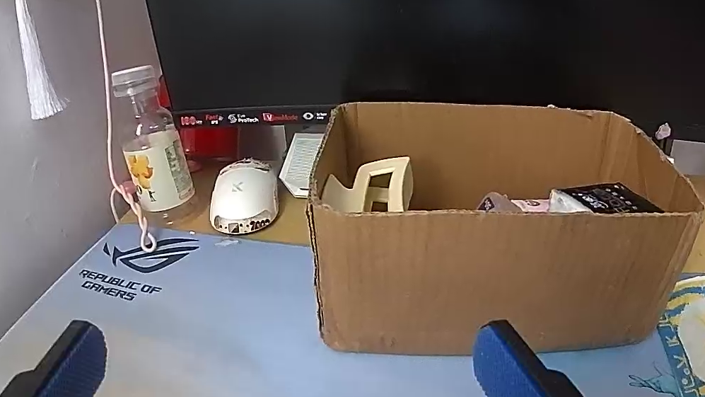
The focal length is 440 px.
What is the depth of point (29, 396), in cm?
6.8
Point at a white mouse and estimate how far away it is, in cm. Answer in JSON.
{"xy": [243, 203], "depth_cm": 38.5}
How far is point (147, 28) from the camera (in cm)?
48.0
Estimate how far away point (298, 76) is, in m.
0.334
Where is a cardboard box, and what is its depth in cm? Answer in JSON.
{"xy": [411, 283], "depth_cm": 21.0}
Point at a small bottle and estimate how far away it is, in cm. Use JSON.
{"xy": [153, 148], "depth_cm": 37.4}
